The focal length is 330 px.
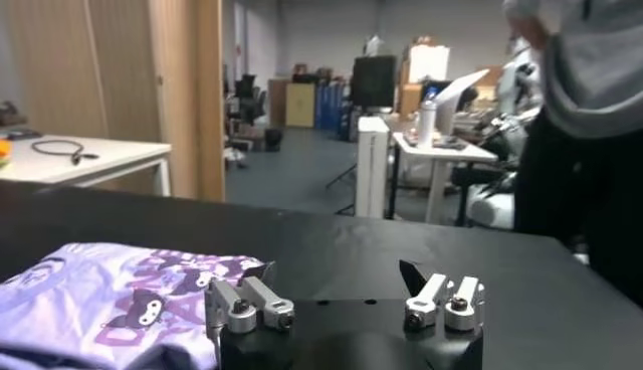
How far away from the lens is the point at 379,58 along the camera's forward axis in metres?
2.091

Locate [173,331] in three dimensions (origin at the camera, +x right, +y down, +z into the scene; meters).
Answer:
(-0.141, 0.132, 0.309)

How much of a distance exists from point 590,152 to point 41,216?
1169 mm

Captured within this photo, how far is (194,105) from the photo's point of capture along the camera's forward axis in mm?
2346

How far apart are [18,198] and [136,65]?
60.23 inches

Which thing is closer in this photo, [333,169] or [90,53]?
[90,53]

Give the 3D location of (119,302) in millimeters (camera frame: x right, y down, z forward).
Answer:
(-209, 114, 335)

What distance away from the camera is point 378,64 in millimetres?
2100

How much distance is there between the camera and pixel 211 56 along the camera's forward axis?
2134mm

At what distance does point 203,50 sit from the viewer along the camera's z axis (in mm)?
2205

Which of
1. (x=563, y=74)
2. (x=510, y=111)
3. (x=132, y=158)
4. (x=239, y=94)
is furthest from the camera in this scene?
(x=239, y=94)

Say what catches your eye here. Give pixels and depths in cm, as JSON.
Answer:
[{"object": "T-shirt", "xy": [112, 303], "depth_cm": 33.4}]

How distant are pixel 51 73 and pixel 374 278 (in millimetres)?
2530

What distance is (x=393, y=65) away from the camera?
2.044m

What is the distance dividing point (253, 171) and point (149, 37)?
2318mm

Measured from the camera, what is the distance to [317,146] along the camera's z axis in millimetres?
5733

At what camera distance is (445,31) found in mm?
6417

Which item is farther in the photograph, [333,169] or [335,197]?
[333,169]
